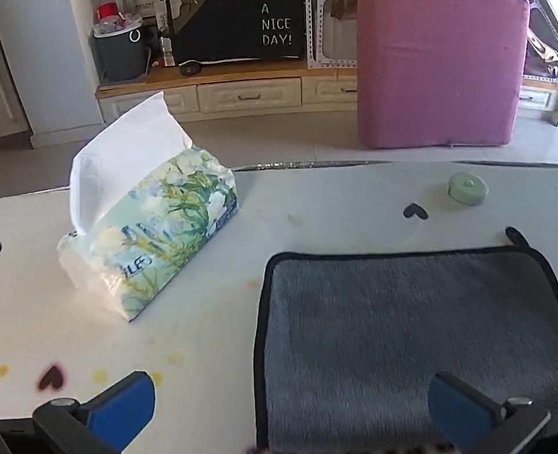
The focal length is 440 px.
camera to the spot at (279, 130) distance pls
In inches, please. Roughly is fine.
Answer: It's 78 in away.
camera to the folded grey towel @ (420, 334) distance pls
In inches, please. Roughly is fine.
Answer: It's 14 in away.
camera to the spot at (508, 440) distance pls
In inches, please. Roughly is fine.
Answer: It's 3 in away.
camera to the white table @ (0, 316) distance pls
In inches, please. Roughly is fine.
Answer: It's 15 in away.
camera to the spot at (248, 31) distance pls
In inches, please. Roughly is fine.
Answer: It's 74 in away.
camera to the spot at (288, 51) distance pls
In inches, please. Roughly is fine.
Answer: It's 77 in away.
